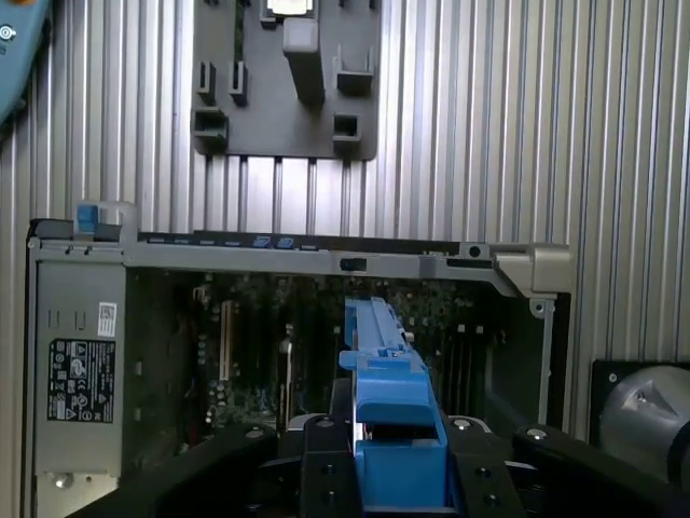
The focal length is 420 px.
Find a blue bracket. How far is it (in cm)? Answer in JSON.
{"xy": [401, 472], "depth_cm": 9.4}
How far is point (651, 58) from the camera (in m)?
0.49
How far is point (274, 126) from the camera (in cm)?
47.6
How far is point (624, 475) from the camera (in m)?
0.09
